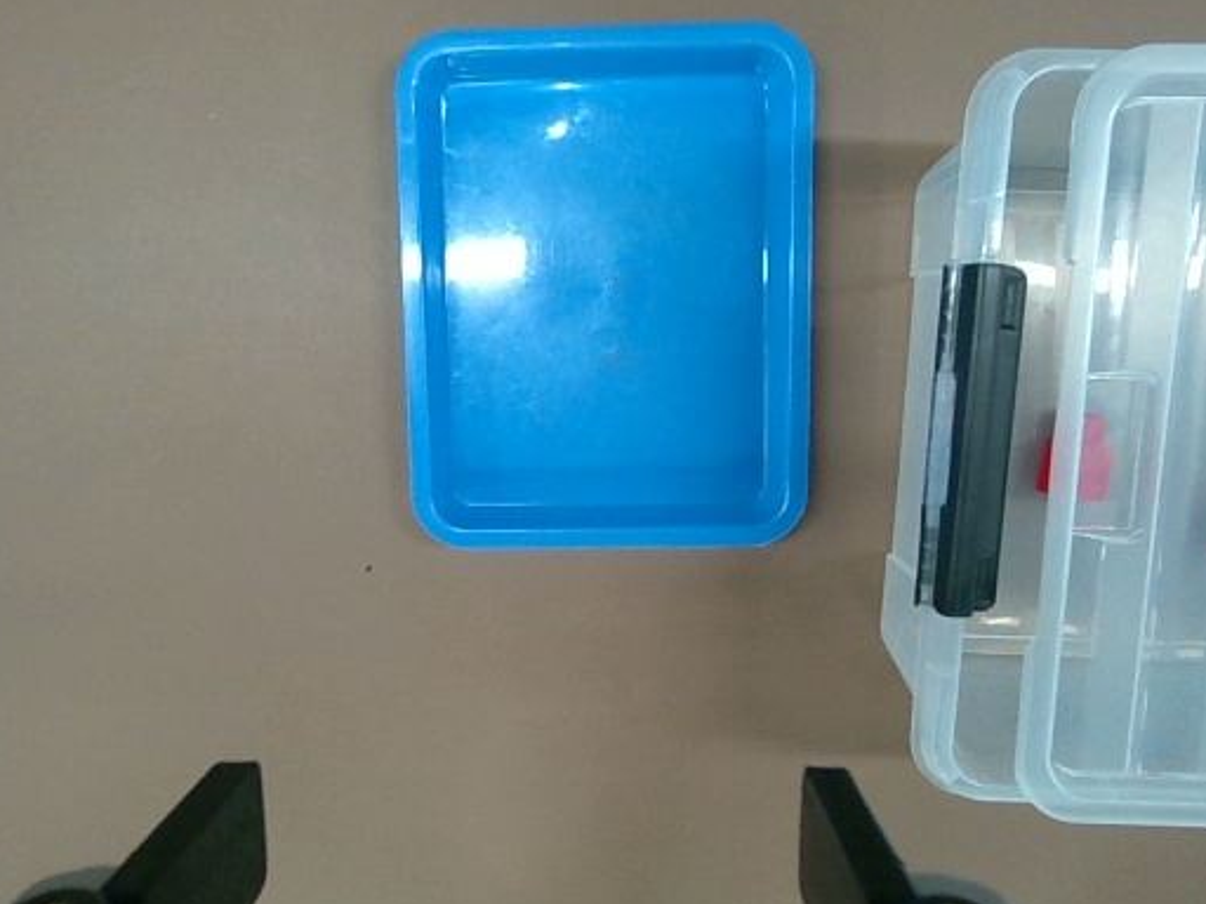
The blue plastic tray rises 2.7 cm from the table.
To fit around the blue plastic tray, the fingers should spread 26.3 cm.
